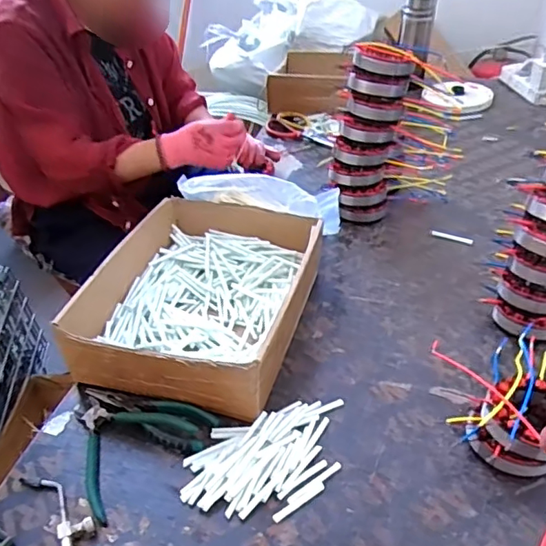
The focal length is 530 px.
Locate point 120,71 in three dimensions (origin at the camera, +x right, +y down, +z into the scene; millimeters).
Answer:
(-295, -382, 1056)

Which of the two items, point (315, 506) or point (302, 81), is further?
point (302, 81)

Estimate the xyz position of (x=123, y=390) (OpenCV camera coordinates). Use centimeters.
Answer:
(-17.4, 13.7, 59.3)

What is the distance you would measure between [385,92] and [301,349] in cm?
40.9

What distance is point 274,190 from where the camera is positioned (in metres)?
0.768

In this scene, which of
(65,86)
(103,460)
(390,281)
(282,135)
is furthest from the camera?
(282,135)

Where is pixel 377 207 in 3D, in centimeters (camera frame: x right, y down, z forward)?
(16.8, -10.3, 89.5)

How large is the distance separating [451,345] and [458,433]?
142 millimetres

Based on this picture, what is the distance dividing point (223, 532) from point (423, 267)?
49.9 centimetres

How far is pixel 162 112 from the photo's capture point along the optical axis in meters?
1.167

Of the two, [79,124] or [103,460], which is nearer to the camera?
[103,460]

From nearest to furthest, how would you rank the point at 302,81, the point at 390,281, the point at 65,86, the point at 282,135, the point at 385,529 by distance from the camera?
the point at 385,529 < the point at 390,281 < the point at 65,86 < the point at 282,135 < the point at 302,81

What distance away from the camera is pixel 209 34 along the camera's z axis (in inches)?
63.79

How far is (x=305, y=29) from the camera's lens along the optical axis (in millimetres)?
1465

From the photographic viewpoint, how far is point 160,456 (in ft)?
1.729

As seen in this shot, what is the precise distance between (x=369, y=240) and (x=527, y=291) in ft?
0.873

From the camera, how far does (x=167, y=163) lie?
0.946 m

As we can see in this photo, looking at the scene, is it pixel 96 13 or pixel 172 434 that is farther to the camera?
pixel 96 13

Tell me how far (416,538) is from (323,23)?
4.395ft

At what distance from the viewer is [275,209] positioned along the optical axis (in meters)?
0.775

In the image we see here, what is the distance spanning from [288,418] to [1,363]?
828 millimetres

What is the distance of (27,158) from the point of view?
1.016 m

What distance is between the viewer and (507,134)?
1.193m
